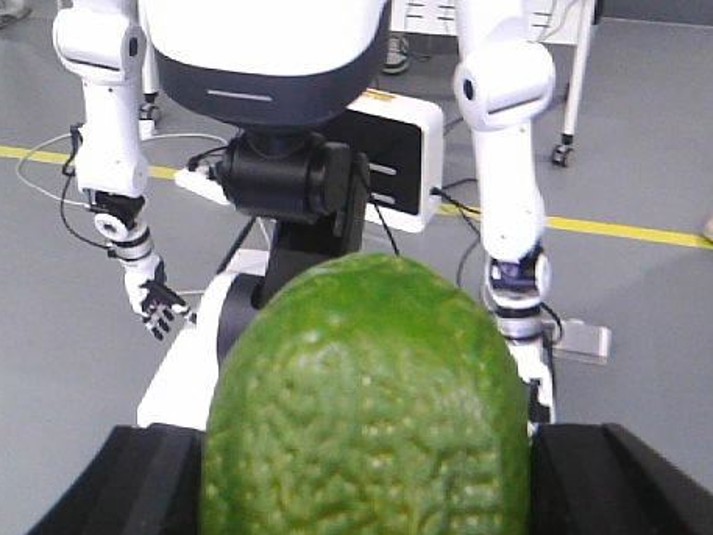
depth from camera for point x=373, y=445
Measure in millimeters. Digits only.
101

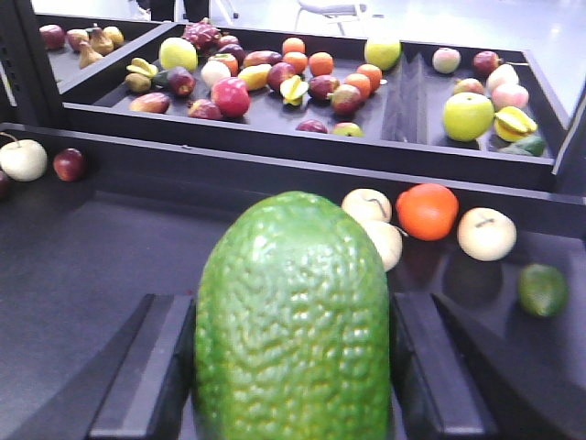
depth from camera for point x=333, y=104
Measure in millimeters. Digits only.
1159

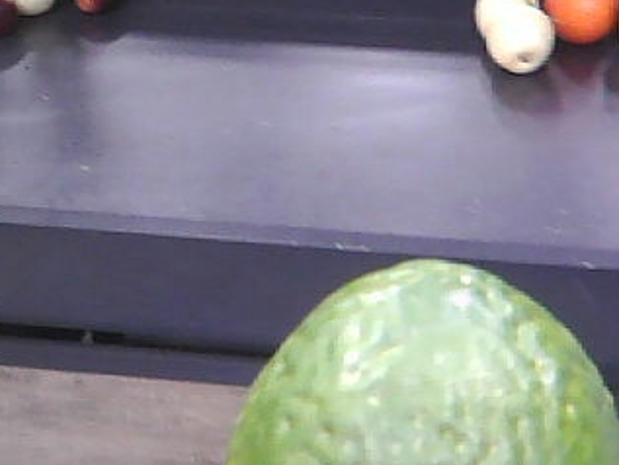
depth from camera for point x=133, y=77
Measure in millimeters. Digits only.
1260

